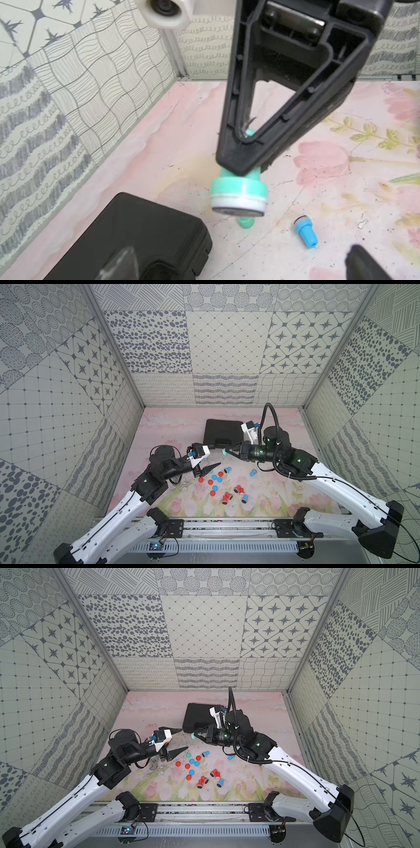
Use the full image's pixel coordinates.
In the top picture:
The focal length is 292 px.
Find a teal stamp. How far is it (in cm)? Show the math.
Pixel: (238, 192)
Endpoints: (210, 192), (267, 192)
Apparent size = 267 - 210 = 57 px
Physical size ≈ 2.4 cm
Distance from the camera = focal length * physical size / apparent size = 292 * 2.4 / 57 = 12.3 cm
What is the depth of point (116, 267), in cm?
8.3
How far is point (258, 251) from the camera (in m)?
0.427
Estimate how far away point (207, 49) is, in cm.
93.0
